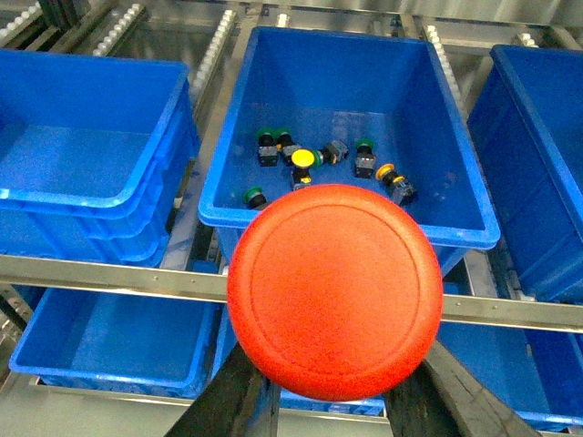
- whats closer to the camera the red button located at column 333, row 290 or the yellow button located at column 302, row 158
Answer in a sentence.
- It looks like the red button is nearer.
